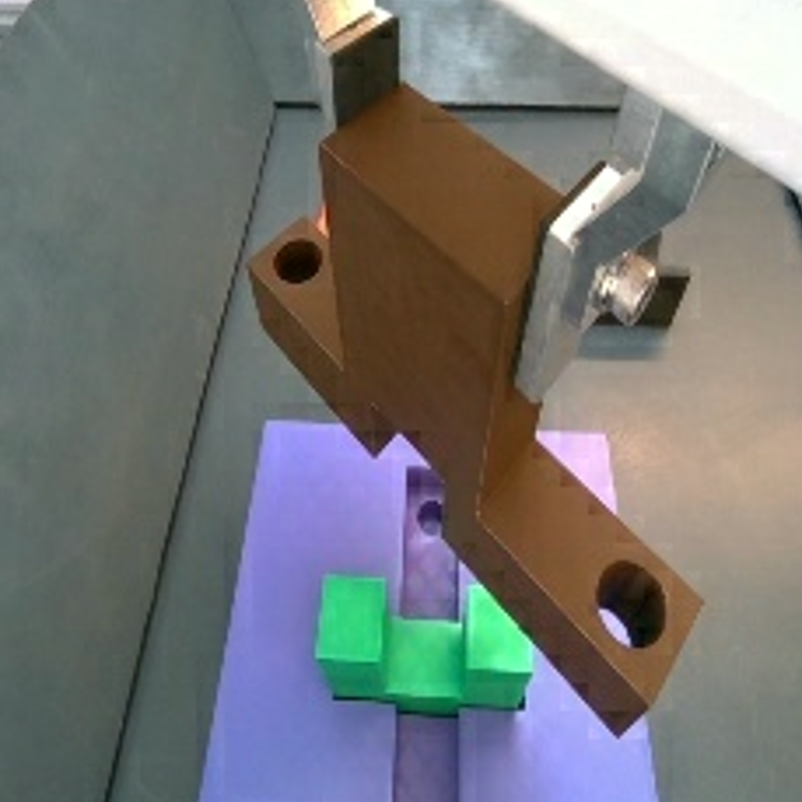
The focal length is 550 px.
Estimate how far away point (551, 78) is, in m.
0.596
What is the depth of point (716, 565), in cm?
37.5
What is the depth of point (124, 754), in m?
0.332
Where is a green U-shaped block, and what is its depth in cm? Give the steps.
Pixel: (362, 649)
Opposite edges: (316, 639), (529, 656)
Size in pixels = sqrt((529 - 316)**2 + (656 - 639)**2) = 214 px
Actual size ~ 9.8 cm
Depth = focal length * actual size / size in pixels = 550 * 9.8 / 214 = 25.2 cm
